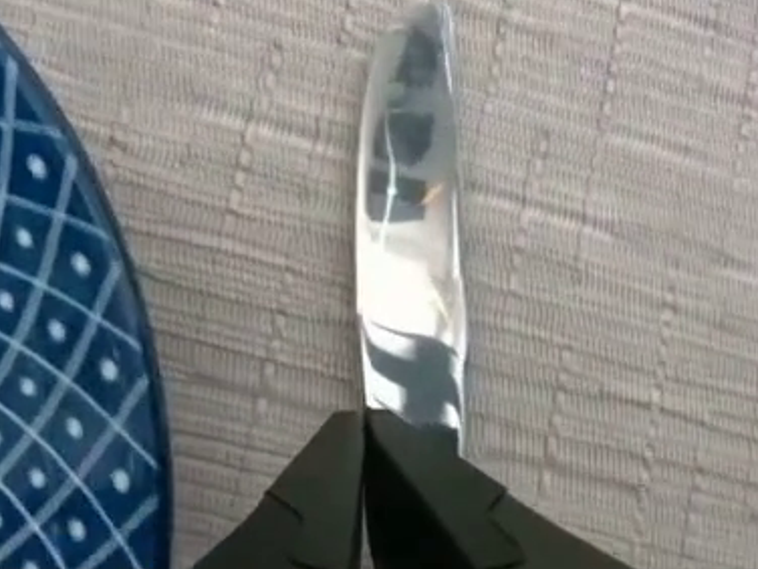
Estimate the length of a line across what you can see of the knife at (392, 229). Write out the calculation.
True size ≈ 2.0 cm
Opposite edges: (355, 232), (458, 226)
Size in pixels = √((458 − 355)² + (232 − 226)²) = 103 px
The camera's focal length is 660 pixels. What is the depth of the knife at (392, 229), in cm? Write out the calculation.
Depth = focal length × true size / size in pixels = 660 × 2.0 / 103 = 12.8 cm
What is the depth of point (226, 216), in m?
0.120
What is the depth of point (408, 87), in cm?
12.5
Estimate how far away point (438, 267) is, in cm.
12.2
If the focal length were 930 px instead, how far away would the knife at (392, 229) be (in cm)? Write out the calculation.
Depth = focal length × true size / size in pixels = 930 × 2.0 / 103 = 18.1 cm
